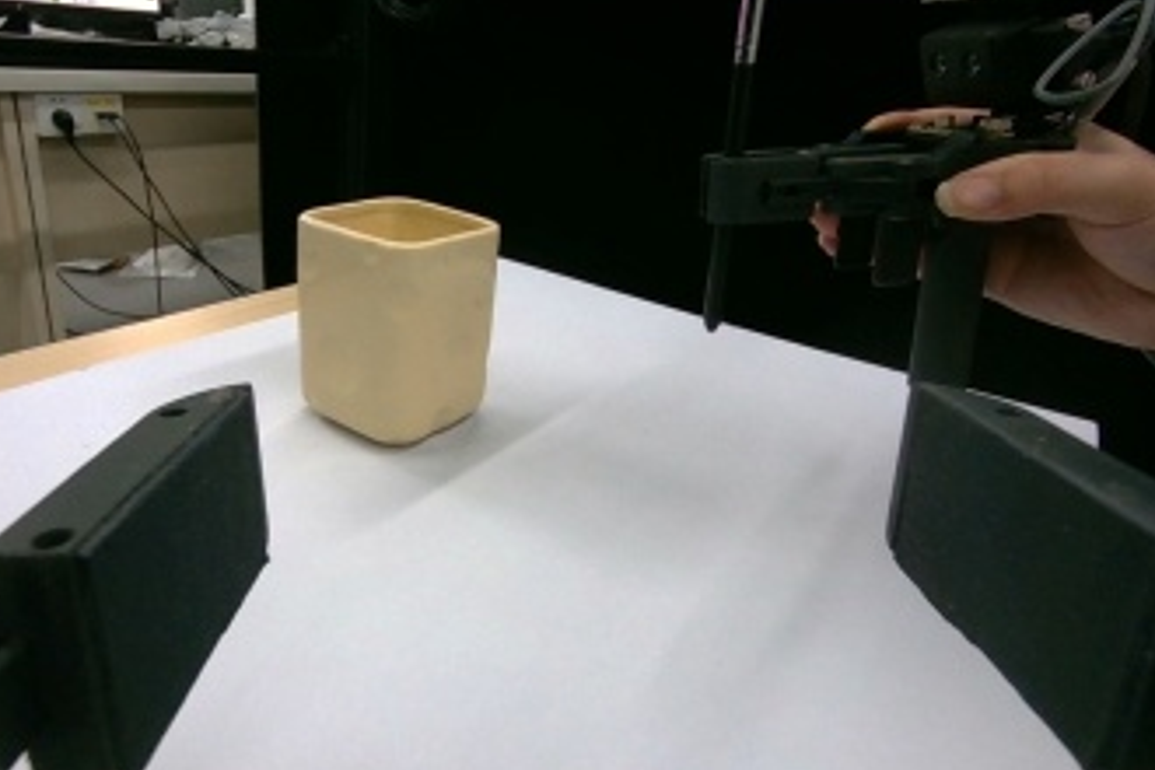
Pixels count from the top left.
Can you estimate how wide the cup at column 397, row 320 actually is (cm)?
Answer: 10 cm
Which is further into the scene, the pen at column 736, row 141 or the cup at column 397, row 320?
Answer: the cup
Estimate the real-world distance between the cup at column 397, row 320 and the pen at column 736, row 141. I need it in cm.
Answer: 17 cm
